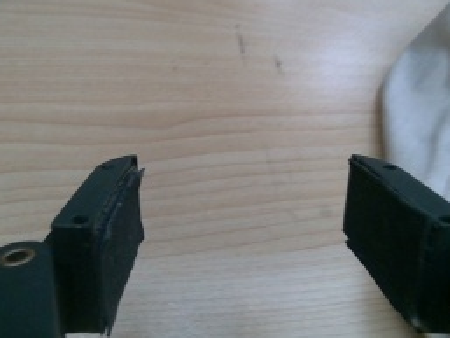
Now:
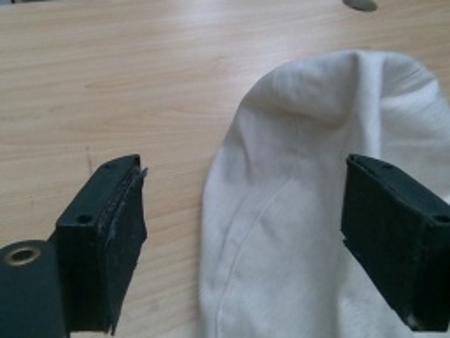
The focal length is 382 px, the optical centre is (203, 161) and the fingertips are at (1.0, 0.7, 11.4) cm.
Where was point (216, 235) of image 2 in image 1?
[415, 144]
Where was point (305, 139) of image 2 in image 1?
out of view
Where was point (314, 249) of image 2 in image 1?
out of view
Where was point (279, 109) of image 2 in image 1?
out of view
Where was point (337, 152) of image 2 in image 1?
out of view
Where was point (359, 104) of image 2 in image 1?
out of view
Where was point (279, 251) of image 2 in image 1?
out of view
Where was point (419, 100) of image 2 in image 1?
out of view
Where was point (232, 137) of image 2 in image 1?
[431, 37]
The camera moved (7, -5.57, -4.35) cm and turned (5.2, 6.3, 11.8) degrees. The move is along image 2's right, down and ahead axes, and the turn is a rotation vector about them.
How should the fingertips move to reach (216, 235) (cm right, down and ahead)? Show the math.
Match in image 1: (415, 144)
Lens distortion: small
Corrected for the turn = (415, 144) rotated by (-5.2, -6.3, -11.8) degrees = (359, 142)
Parallax in x = 359 - 216 = 143 px
Pixels from centre = 359 - 203 = 156 px
Depth = (focal length * move right - pixels from centre * move ahead) / parallax = (382 * 7 - 156 * (-4.35)) / 143 = (2674 - (-678.6)) / 143 = 3352.6 / 143 = 23.4 cm
Right of the camera = (x - centre x) * depth / focal length = (216 - 203) * 23.4 / 382 = 0.8 cm
Down from the camera = (y - centre y) * depth / focal length = (235 - 161) * 23.4 / 382 = 4.5 cm
From the fingertips = (right, down, depth) - fingertips = (0.8, 4.5, 23.4) - (1.0, 0.7, 11.4) = (-0.2, 3.8, 12.0) cm
If I closed now, would that point be between the fingertips? no
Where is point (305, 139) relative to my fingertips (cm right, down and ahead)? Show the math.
Match in image 1: out of view, so can't triangulate
Depth by eye ~ 24.1 cm
Right of the camera = (x - centre x) * depth / focal length = (305 - 203) * 24.1 / 382 = 6.4 cm
Down from the camera = (y - centre y) * depth / focal length = (139 - 161) * 24.1 / 382 = -1.4 cm
From the fingertips = (right, down, depth) - fingertips = (6.4, -1.4, 24.1) - (1.0, 0.7, 11.4) = (5.4, -2.1, 12.7) cm
If I closed now, would that point be between the fingertips? no
